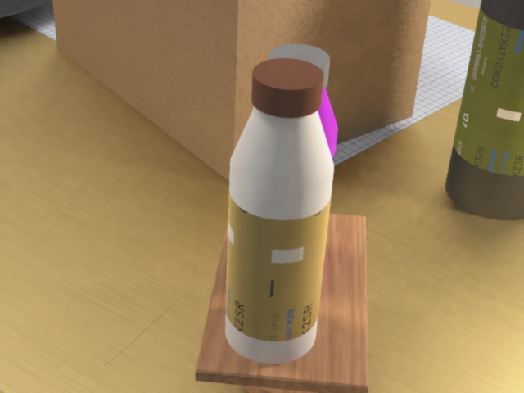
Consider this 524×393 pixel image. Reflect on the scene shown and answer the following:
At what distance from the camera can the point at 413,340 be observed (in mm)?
537

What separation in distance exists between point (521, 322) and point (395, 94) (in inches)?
10.27

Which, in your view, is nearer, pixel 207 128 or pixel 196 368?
pixel 196 368

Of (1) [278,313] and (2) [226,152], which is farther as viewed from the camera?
(2) [226,152]

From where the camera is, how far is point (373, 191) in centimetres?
67.5

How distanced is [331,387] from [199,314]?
0.499ft

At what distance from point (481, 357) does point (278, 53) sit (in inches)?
9.23

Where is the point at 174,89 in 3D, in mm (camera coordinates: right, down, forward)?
(-71, -87, 699)

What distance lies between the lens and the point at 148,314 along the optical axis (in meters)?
0.545

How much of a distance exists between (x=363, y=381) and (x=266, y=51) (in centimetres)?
29.2

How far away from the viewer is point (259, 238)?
382 mm

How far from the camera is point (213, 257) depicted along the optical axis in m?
0.596

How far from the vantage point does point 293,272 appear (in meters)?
0.392

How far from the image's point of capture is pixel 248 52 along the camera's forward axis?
0.618 metres

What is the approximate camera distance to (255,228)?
1.246ft

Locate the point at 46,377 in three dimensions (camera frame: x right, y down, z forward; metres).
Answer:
(-0.124, 0.104, 0.497)

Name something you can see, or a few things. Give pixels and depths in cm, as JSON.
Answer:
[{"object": "bottle", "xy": [278, 215], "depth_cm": 37.3}]

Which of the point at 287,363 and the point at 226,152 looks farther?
the point at 226,152
